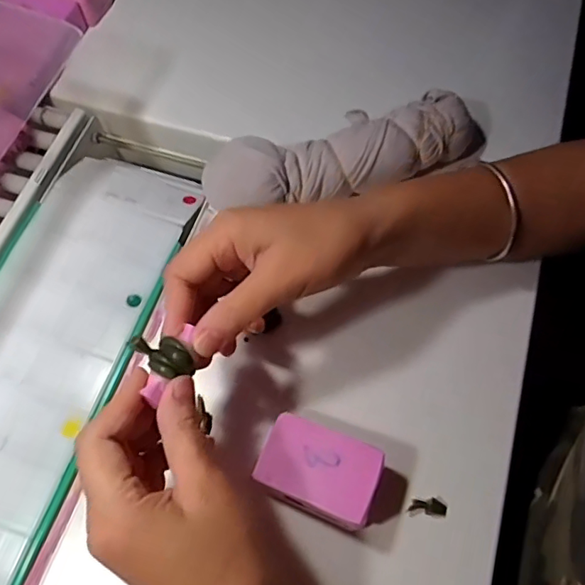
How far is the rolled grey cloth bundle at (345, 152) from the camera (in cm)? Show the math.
Edge pixels: (202, 189), (477, 121)
True span: about 21.6 cm
Apparent span = sqrt((477 - 202)^2 + (189 - 121)^2) = 283 px
Focal length: about 530 px
Depth = focal length * true span / apparent span = 530 * 21.6 / 283 = 40.5 cm
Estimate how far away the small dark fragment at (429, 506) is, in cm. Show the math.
Edge pixels: (407, 508), (447, 512)
True span: about 2.5 cm
Apparent span = sqrt((447 - 407)^2 + (512 - 508)^2) = 40 px
Depth = focal length * true span / apparent span = 530 * 2.5 / 40 = 33.1 cm
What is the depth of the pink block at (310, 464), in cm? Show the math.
Edge pixels: (262, 447), (374, 494)
True span: about 7.3 cm
Apparent span = sqrt((374 - 262)^2 + (494 - 447)^2) = 121 px
Depth = focal length * true span / apparent span = 530 * 7.3 / 121 = 32.0 cm
